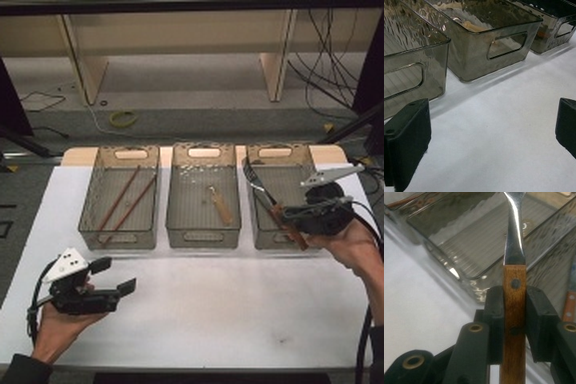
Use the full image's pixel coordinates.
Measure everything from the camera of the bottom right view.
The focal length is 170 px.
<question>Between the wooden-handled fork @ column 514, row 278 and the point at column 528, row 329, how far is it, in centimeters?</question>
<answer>2.5 centimeters</answer>
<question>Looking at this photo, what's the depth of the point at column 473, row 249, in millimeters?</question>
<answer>316 millimeters</answer>
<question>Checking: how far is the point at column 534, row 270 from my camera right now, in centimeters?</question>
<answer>20.1 centimeters</answer>
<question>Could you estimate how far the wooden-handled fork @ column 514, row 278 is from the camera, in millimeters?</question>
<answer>83 millimeters</answer>
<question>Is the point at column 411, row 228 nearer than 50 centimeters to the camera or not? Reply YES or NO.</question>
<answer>YES</answer>
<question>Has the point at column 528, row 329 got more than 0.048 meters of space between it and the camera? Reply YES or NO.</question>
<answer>YES</answer>
